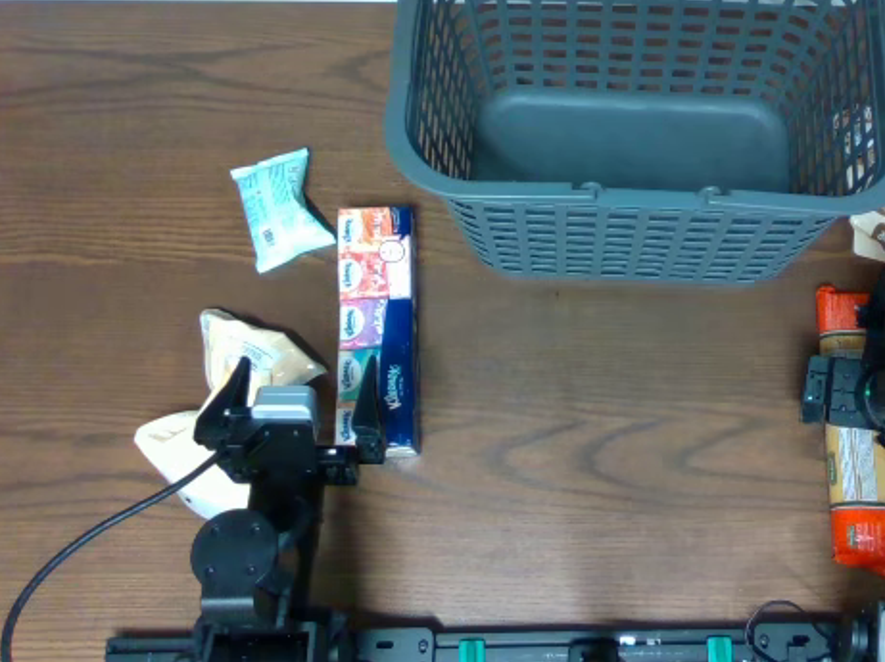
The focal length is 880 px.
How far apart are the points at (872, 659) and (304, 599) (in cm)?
44.9
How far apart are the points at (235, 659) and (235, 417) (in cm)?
20.0
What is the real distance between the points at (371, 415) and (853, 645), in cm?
43.3
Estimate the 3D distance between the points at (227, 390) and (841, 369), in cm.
54.8
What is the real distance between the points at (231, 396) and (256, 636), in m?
0.185
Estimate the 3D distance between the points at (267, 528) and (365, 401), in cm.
15.0
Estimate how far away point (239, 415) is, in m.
0.736
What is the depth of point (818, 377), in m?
0.852
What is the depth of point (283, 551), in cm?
60.0
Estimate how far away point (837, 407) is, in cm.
82.9
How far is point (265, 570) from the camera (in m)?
0.578
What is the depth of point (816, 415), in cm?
85.5
